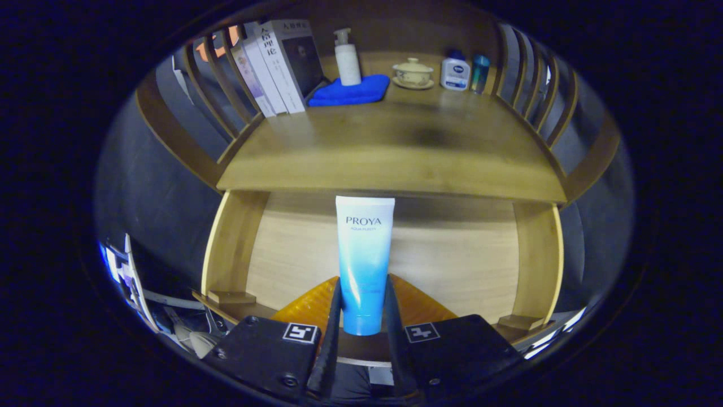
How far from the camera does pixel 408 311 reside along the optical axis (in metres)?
0.081

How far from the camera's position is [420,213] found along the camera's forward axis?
28.7 cm

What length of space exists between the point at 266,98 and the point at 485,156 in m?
0.382

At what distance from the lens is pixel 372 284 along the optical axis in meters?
0.114

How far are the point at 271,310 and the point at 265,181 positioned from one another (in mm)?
240

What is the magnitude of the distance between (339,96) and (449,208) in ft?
0.987

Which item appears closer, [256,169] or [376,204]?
[376,204]

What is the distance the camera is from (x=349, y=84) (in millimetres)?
299

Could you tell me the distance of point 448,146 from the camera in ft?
0.671

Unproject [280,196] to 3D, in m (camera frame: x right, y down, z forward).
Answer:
(-0.173, -0.021, 0.335)

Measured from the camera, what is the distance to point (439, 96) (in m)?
0.279

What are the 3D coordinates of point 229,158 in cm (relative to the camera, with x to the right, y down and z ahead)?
(-23.3, -9.2, 23.1)

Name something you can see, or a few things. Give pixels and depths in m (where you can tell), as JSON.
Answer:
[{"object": "saucer", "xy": [413, 85], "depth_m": 0.278}, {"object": "pump bottle", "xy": [347, 57]}, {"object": "white-and-blue cosmetic tube", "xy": [364, 249], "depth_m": 0.114}, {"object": "teal bottle", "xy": [480, 72]}, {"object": "countertop stand leaning books", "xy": [279, 65]}, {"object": "wooden drawer", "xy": [316, 243], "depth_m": 0.285}]

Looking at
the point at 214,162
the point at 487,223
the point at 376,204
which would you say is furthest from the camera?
the point at 487,223

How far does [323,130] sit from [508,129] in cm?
32.2

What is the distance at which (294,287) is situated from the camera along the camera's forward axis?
25.0cm

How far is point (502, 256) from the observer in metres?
0.230

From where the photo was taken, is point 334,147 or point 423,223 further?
point 423,223
